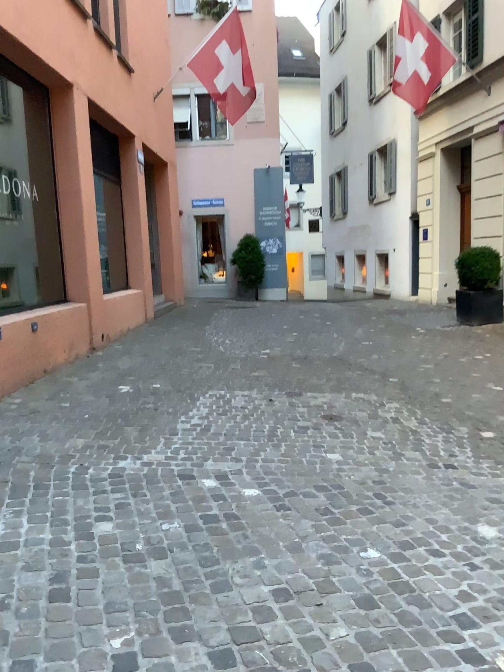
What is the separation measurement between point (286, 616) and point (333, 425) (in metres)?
2.41

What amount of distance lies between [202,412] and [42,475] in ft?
5.28

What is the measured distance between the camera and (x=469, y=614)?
6.86 feet

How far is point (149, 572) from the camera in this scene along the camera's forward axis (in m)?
2.24

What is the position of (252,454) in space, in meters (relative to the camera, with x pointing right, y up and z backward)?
(0.01, -0.83, -3.68)

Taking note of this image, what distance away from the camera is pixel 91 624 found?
1.90 meters

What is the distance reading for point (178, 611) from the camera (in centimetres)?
201

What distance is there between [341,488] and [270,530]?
0.68m

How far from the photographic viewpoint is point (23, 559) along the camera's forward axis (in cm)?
227

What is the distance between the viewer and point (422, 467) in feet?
11.7

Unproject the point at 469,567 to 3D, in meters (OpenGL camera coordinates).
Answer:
(0.95, -1.03, -2.42)

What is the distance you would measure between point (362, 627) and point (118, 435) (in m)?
2.32

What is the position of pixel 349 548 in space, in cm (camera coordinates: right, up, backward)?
(44, -99, -252)

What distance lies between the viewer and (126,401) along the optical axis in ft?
15.5

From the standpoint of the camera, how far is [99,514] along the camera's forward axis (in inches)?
106

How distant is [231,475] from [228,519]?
57cm

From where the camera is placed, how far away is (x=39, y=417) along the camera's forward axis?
4.21 metres
